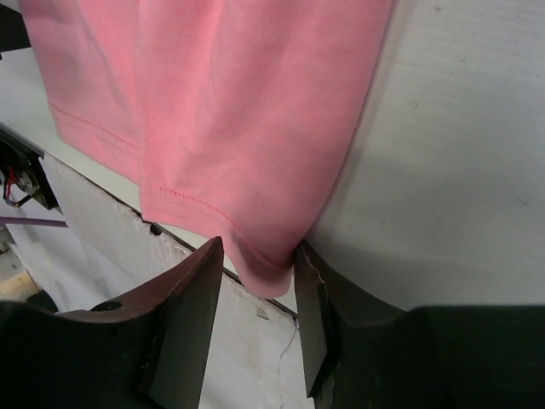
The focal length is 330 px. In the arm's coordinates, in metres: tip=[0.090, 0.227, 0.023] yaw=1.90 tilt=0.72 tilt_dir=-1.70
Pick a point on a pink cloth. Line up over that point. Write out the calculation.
Pink cloth: at (224, 104)
Where the gripper would land: (258, 246)
Offset right in the image ≈ -0.012 m
Offset up in the image ≈ 0.061 m
Image right, in the arm's axes = (cos(yaw), sin(yaw)) = (cos(1.90), sin(1.90)) = (-0.323, 0.946)
Image up, in the arm's axes = (-sin(yaw), cos(yaw)) = (-0.946, -0.323)
Move = offset right · image right + offset up · image up = -0.012 · (-0.323, 0.946) + 0.061 · (-0.946, -0.323) = (-0.054, -0.031) m
Goal = tip + move = (0.090, 0.227) + (-0.054, -0.031) = (0.036, 0.196) m
Length of the move = √((-0.054)² + (-0.031)²) = 0.062 m
Lined up already (within 0.02 m)? 0.062 ≥ 0.02, so no
